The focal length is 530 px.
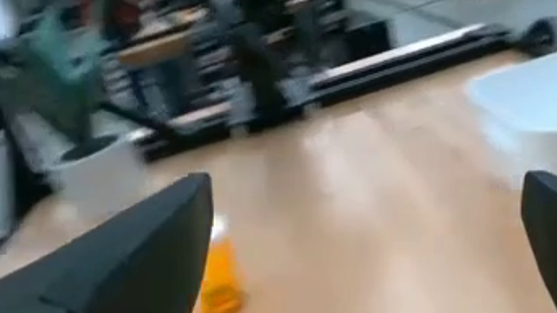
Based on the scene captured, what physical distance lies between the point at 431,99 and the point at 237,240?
31.5cm

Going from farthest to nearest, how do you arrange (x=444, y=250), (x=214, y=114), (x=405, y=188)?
(x=214, y=114), (x=405, y=188), (x=444, y=250)

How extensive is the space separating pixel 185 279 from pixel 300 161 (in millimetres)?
519

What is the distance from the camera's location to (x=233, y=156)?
0.680 meters

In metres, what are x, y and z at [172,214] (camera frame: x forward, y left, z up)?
(0.088, 0.017, -0.009)

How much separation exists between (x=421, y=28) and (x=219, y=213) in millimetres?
2920

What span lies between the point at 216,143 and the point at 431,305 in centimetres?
45.3

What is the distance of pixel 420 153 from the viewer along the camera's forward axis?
0.539 metres

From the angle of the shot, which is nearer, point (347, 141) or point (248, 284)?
point (248, 284)

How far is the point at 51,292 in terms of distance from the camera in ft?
0.213

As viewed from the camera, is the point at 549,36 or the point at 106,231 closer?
the point at 106,231

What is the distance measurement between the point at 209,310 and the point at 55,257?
0.350 meters

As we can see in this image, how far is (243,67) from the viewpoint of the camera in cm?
57.4

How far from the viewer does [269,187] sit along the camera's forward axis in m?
0.576

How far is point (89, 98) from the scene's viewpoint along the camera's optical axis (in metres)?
0.669

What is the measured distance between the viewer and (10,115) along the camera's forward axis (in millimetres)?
766

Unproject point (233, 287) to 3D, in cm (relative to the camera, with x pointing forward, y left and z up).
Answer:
(41.6, 3.2, -9.9)

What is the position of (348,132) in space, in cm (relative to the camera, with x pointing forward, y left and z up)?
(64.0, -8.8, 3.0)

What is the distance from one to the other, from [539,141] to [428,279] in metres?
0.124

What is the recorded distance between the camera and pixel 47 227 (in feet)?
2.172

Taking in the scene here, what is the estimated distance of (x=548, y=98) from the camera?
452 millimetres

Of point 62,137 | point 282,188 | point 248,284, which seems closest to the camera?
point 248,284

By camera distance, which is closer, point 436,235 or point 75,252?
point 75,252
